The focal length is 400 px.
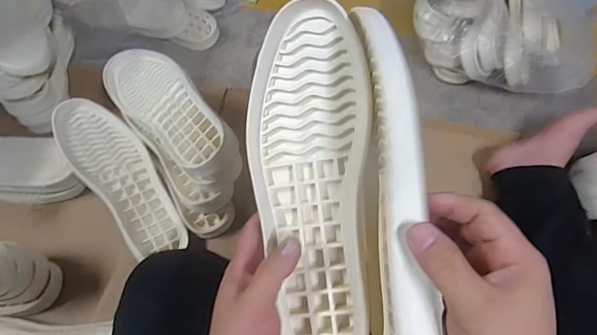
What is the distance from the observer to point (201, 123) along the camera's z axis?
1.718ft

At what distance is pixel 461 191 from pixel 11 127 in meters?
0.754

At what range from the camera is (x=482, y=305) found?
8.22 inches

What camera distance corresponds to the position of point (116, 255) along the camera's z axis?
1.985 feet

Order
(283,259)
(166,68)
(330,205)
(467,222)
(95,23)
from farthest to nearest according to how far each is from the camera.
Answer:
1. (95,23)
2. (166,68)
3. (330,205)
4. (283,259)
5. (467,222)

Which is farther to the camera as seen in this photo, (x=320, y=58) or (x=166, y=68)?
(x=166, y=68)

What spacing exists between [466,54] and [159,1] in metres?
0.562

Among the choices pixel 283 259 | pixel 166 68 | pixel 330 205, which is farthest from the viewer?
pixel 166 68

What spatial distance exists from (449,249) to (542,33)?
62.9 centimetres

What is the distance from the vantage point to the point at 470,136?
0.671m

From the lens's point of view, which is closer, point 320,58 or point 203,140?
point 320,58

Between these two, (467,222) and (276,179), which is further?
(276,179)

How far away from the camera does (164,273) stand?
1.484 ft

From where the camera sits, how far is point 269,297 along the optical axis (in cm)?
28.1

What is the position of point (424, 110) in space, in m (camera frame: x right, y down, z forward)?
(0.226, -0.102, 0.711)

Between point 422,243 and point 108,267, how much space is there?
513mm

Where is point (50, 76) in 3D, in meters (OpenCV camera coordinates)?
(-0.394, -0.144, 0.683)

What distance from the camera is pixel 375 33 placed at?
274mm

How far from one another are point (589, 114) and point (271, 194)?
537 mm

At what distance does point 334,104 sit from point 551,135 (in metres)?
0.447

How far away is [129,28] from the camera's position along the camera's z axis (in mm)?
771

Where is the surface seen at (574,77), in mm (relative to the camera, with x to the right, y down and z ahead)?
(461, -151, 649)

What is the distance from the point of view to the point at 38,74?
2.164ft
